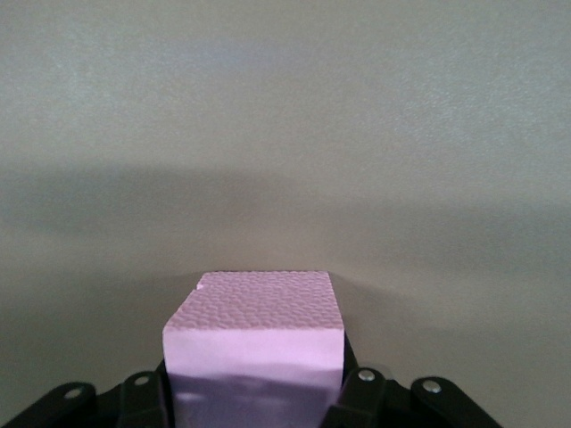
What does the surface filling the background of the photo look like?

A plain, greyish-beige surface

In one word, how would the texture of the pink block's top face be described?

Bumpy

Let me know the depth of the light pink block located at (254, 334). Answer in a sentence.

The light pink block located at (254, 334) sits about 11.6 cm away.

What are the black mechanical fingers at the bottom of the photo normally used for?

Gripping and holding objects

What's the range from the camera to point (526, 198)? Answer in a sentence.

It's roughly 15.9 cm from the lens.

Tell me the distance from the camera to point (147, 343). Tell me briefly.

17.8 cm or so.

